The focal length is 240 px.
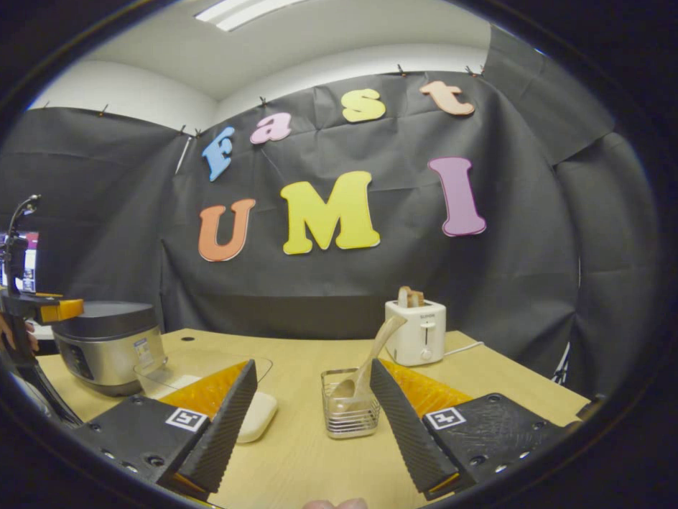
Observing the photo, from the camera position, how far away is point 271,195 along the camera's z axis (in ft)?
3.117

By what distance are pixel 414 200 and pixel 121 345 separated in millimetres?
902

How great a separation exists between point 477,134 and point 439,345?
0.859 metres

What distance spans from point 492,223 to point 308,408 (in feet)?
2.556

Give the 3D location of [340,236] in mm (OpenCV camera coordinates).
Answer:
(8, -73, 816)

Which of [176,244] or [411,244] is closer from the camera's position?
[411,244]

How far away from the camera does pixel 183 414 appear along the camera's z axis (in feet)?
0.175

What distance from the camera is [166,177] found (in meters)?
1.157

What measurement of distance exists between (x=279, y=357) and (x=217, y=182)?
1.034 m

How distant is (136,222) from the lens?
0.967 metres

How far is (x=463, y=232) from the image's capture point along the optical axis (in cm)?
68.7

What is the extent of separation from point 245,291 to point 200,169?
0.933 meters

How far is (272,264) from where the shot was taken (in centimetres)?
88.3

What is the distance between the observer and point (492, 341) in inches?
24.32

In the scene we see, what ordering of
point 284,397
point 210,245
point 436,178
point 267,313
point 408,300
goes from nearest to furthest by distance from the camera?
1. point 284,397
2. point 408,300
3. point 436,178
4. point 267,313
5. point 210,245

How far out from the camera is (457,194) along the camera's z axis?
70.3cm

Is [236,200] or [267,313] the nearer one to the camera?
[267,313]

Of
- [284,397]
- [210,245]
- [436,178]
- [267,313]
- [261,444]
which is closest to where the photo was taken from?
[261,444]

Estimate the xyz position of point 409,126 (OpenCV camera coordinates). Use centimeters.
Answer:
(29.6, -58.5, 79.6)

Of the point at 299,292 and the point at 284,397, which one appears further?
the point at 299,292

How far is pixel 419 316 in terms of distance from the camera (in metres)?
0.488

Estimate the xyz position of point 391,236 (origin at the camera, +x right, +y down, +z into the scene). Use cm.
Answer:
(17.2, -6.8, 76.2)

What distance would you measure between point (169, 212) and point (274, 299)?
0.990 metres
